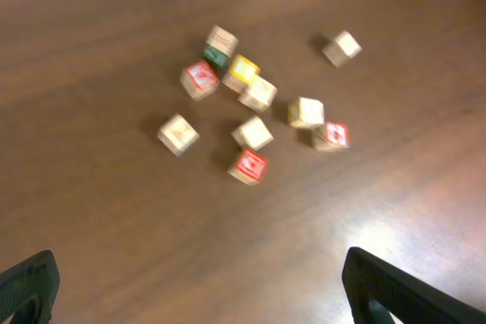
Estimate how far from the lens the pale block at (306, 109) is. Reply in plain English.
From the lens, the pale block at (306, 109) is about 15.0 inches away.
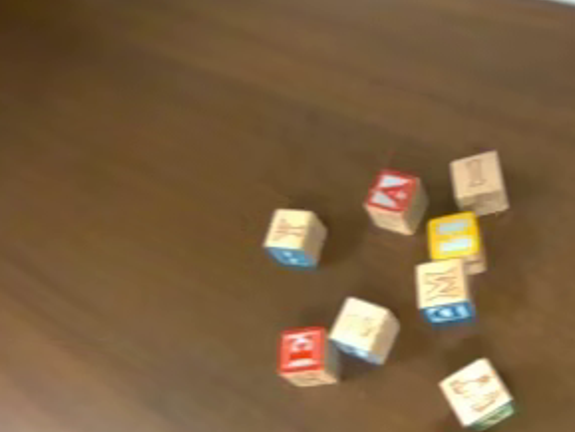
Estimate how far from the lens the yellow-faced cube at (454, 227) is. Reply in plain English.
From the lens, the yellow-faced cube at (454, 227) is about 16.3 inches away.
